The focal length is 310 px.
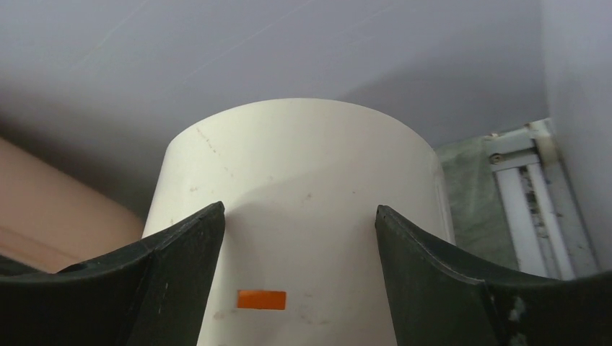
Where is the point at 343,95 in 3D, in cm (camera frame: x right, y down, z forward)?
(3.0, -7.3, 30.1)

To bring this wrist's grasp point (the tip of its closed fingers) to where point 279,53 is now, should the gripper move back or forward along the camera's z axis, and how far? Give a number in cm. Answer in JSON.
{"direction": "forward", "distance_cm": 10.7}

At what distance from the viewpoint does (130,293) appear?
72mm

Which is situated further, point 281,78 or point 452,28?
point 281,78

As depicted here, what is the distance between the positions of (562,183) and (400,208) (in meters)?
0.239

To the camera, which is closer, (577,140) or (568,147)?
(577,140)

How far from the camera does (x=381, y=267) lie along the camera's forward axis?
136 mm

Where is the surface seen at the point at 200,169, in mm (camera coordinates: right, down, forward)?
(-55, -1, 155)

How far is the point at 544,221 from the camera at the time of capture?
294 millimetres

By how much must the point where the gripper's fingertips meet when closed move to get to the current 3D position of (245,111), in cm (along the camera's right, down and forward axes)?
(-2.8, -4.9, 1.1)

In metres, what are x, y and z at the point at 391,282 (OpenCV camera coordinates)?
(0.030, 0.043, 0.119)

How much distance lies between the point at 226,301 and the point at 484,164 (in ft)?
0.997

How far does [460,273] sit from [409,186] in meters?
0.097

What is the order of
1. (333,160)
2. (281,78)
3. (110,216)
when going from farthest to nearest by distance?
(110,216)
(281,78)
(333,160)

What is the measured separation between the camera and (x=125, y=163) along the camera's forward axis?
449 mm

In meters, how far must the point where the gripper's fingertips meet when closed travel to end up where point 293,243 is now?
0.020

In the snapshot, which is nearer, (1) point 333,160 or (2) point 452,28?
(1) point 333,160

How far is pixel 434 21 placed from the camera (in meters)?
0.223

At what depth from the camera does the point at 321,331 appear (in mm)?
124

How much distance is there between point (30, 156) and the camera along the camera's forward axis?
1.226ft

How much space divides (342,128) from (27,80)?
0.325 m

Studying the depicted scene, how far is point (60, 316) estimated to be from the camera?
0.053 meters

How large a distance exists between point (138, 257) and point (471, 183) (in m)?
0.329

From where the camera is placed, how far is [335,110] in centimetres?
15.9

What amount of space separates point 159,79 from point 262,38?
11.4 centimetres

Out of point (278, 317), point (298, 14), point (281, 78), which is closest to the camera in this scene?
point (278, 317)

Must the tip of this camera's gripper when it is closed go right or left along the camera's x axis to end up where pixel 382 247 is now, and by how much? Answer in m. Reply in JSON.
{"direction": "right", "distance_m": 0.036}
